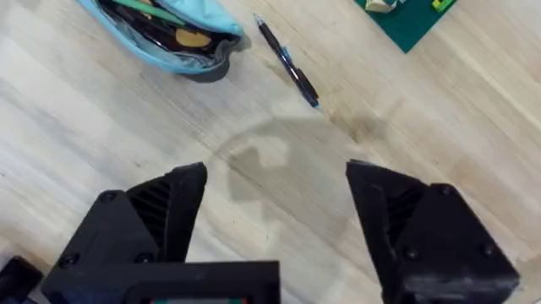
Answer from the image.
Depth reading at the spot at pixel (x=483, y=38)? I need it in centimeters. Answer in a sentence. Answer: The camera is 42.3 centimeters from the spot at pixel (x=483, y=38).
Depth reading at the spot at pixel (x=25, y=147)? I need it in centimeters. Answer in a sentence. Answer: The camera is 40.5 centimeters from the spot at pixel (x=25, y=147).
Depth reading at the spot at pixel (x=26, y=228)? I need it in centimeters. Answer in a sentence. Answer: The camera is 41.5 centimeters from the spot at pixel (x=26, y=228).
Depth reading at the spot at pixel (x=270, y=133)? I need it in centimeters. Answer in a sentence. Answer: The camera is 42.0 centimeters from the spot at pixel (x=270, y=133).
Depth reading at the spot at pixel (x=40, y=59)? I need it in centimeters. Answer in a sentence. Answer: The camera is 39.6 centimeters from the spot at pixel (x=40, y=59).
